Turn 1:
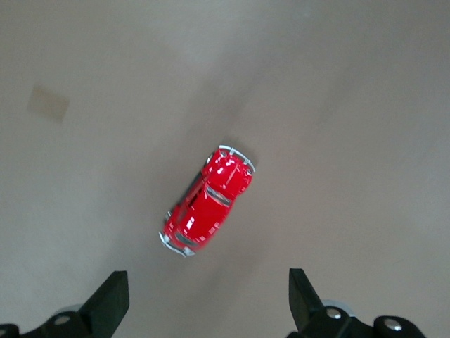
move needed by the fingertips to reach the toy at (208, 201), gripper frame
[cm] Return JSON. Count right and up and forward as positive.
{"right_cm": -0.6, "up_cm": 2.9, "forward_cm": 7.9}

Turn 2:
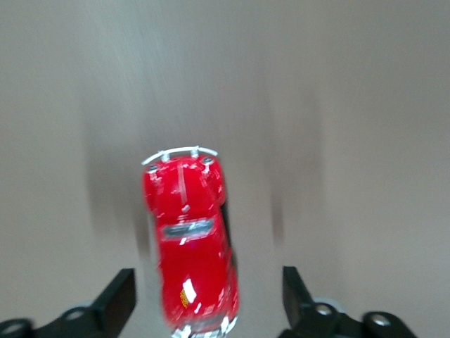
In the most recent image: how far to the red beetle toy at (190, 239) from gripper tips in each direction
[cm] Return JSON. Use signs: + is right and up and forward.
{"right_cm": -1.0, "up_cm": 2.6, "forward_cm": -1.2}

